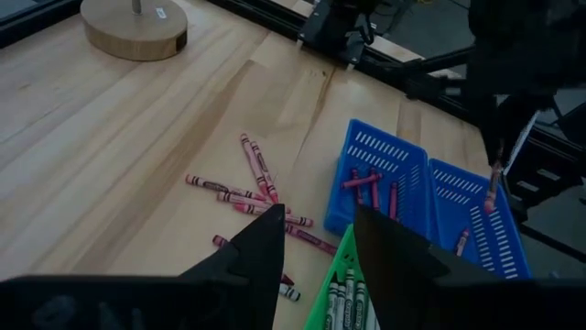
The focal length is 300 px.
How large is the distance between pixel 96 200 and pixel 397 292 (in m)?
0.308

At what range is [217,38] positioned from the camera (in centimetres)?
50.2

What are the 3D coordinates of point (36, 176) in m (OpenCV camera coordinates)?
(-0.251, 0.008, 0.285)

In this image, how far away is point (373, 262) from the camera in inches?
3.43

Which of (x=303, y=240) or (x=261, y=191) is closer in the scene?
(x=303, y=240)

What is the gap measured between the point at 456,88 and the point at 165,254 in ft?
1.106

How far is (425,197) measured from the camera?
1.133ft

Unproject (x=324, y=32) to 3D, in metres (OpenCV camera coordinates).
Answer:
(0.055, -0.250, 0.546)

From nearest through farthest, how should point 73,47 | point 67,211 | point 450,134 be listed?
point 67,211, point 73,47, point 450,134

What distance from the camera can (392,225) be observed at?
85 millimetres

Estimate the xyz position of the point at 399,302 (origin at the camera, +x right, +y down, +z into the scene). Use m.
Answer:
(0.026, 0.033, 0.072)

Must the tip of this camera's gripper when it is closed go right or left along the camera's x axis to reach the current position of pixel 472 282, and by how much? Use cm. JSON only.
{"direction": "right", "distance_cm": 2.3}

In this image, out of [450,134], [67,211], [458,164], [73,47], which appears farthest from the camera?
[450,134]

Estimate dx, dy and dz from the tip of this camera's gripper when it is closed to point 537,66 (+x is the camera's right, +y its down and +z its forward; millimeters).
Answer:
(175, -97, 115)

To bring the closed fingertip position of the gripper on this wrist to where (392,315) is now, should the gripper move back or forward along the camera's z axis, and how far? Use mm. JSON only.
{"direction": "back", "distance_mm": 34}

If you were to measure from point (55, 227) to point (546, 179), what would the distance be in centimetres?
81.1

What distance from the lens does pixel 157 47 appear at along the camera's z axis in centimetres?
41.3

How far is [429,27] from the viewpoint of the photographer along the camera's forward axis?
9.477 ft

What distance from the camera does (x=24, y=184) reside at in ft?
0.911

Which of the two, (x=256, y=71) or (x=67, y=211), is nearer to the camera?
(x=67, y=211)

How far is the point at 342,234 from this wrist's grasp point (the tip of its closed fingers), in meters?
0.238

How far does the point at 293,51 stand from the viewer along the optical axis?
0.548 metres

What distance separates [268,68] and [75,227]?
0.353 meters

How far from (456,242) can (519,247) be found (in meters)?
0.067

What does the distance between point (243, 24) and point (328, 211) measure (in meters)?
0.411

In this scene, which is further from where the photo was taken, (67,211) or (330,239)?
(330,239)

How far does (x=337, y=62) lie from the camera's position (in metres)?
0.568
